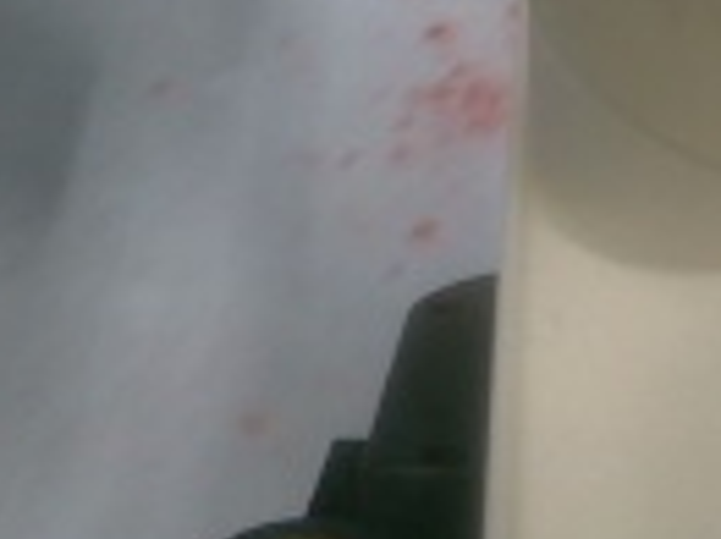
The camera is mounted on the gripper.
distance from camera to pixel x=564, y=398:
9 centimetres.
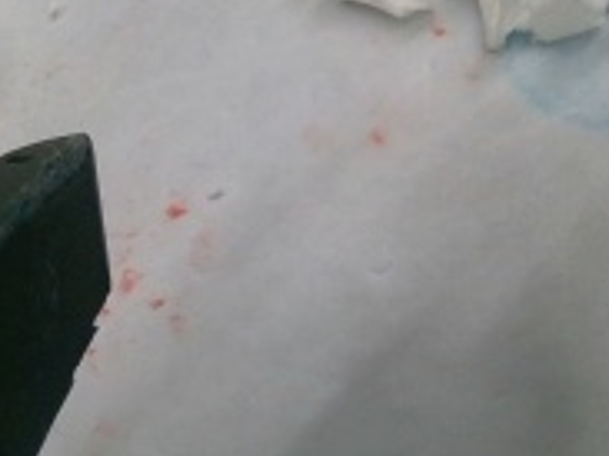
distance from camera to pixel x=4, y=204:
8 centimetres.
